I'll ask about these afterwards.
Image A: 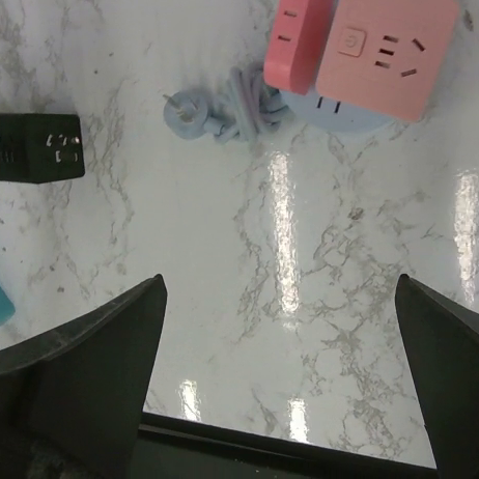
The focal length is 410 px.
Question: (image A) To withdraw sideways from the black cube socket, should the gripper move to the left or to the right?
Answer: right

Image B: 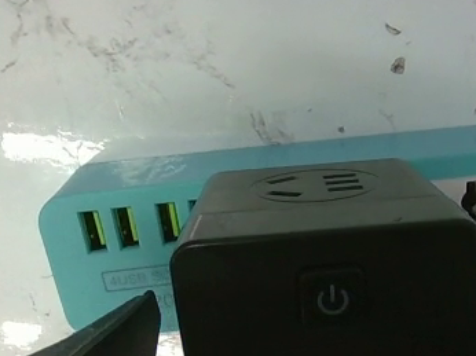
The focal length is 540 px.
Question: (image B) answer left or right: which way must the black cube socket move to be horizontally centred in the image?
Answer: left

